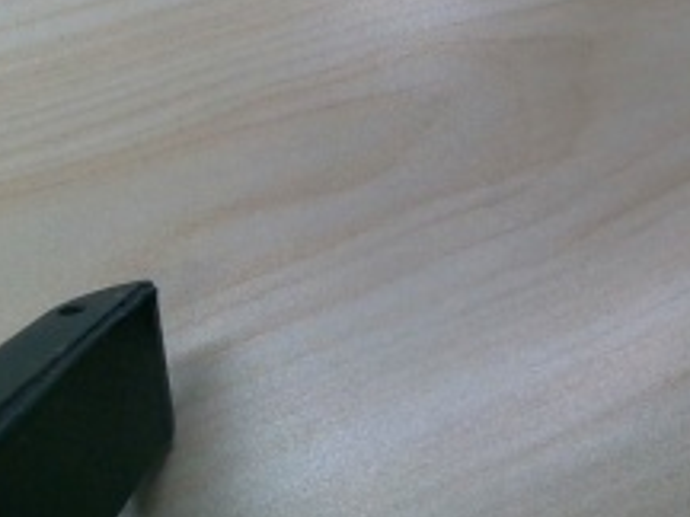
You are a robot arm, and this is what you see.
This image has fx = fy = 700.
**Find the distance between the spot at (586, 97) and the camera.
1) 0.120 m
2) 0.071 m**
1)

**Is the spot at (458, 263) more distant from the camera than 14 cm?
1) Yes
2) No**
2)

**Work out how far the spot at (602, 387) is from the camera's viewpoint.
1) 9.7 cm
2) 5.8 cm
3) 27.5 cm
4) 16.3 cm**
1)

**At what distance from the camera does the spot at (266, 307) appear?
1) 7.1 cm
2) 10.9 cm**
2)

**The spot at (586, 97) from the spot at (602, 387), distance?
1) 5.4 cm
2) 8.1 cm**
1)

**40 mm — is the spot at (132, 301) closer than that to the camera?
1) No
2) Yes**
1)

